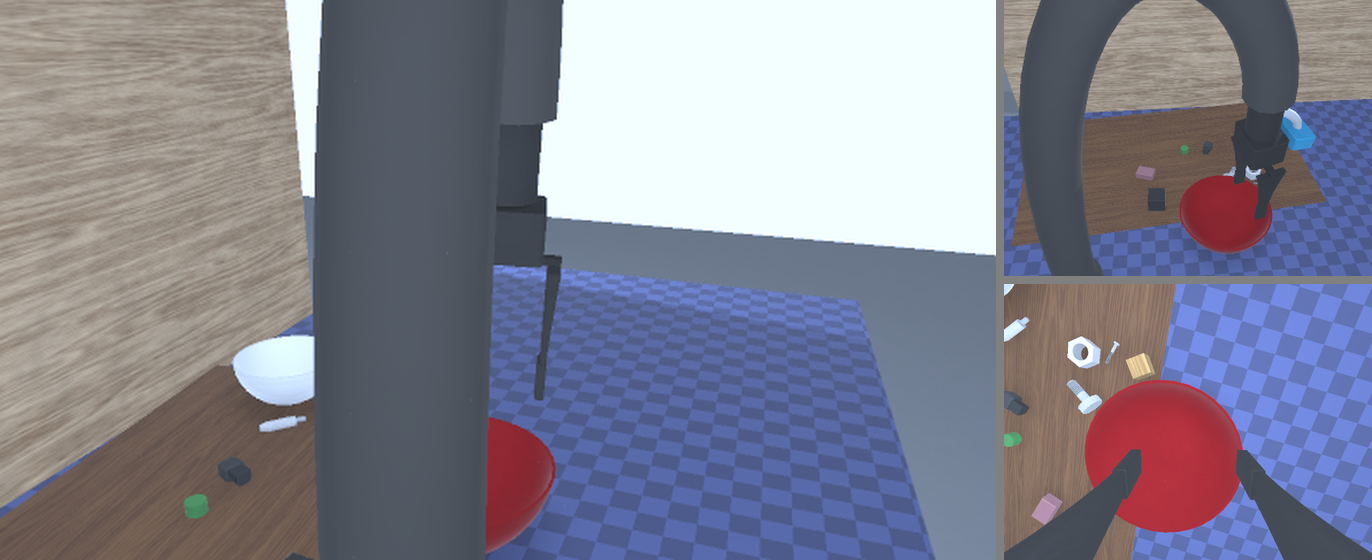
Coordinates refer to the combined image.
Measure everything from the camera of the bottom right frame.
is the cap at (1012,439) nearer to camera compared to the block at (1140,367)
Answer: nope
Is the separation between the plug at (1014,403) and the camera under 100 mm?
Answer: nope
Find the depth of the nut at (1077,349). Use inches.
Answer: 9.4 in.
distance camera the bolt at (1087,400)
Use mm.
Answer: Its depth is about 230 mm.
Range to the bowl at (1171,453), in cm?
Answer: The camera is 25.9 cm from the bowl at (1171,453).
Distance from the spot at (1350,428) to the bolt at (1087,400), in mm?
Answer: Looks like 341 mm.
